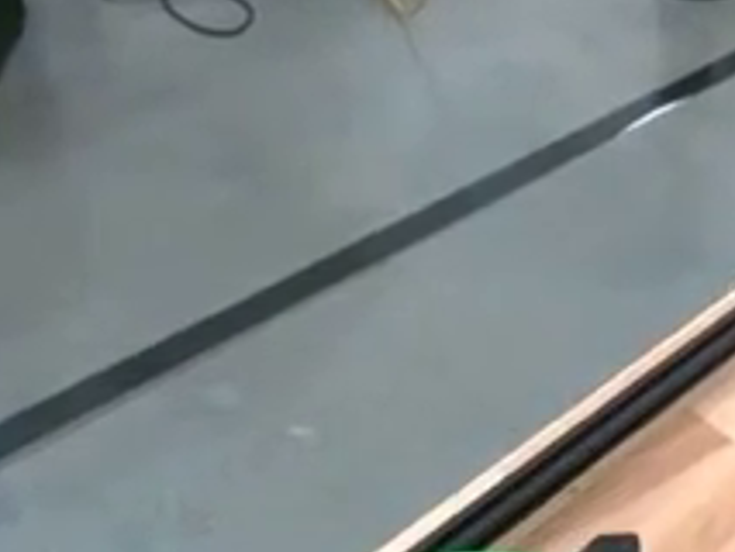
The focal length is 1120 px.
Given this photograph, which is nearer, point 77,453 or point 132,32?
point 77,453

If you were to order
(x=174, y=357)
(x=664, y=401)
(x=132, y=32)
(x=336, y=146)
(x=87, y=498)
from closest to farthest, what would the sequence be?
1. (x=664, y=401)
2. (x=87, y=498)
3. (x=174, y=357)
4. (x=336, y=146)
5. (x=132, y=32)

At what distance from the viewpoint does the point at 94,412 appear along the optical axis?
1.927 metres

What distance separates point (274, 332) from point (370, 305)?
0.566 feet

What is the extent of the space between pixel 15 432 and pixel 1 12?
3.847 ft

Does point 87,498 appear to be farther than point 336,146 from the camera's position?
No

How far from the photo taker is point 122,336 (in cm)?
205.9

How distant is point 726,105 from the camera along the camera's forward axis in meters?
2.488

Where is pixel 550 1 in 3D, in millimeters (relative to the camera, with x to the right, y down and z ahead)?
(468, -696, 2892)

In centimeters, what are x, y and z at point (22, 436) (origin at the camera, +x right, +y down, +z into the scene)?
(-51.6, 25.5, 190.3)

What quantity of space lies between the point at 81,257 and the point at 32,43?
30.95 inches

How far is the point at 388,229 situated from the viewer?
222.9 centimetres

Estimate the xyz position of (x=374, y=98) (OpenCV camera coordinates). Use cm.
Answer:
(2.9, -38.8, 259.0)

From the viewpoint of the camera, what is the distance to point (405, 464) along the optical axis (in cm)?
176.4

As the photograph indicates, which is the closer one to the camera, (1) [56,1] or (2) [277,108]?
(2) [277,108]

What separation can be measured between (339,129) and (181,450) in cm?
90.7

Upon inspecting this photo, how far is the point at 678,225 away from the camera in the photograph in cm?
216.8

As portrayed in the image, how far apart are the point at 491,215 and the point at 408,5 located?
2.848 ft

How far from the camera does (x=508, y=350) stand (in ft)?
6.366

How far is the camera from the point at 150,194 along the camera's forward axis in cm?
236.8

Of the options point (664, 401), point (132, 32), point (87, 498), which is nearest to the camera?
point (664, 401)

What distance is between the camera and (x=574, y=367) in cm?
188.5

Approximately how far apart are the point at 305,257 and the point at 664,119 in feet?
2.840
